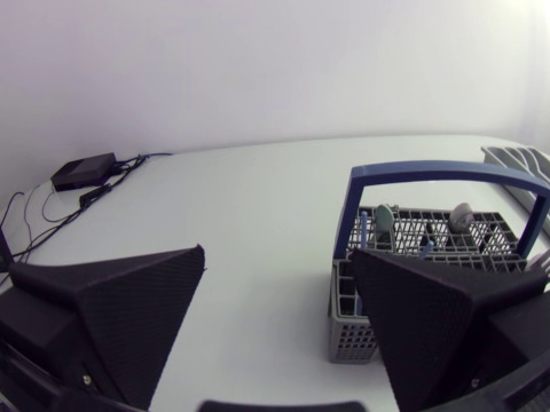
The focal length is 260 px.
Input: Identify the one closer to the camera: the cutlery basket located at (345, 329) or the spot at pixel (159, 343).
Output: the spot at pixel (159, 343)
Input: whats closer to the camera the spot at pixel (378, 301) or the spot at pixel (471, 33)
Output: the spot at pixel (378, 301)
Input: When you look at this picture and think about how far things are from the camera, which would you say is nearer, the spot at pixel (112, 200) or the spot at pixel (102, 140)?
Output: the spot at pixel (112, 200)
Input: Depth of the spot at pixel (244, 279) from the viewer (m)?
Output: 0.370 m
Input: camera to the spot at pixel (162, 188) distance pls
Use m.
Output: 0.606 m
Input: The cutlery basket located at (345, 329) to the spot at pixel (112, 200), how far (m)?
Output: 0.623 m
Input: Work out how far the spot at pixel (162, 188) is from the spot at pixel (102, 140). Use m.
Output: 0.373 m
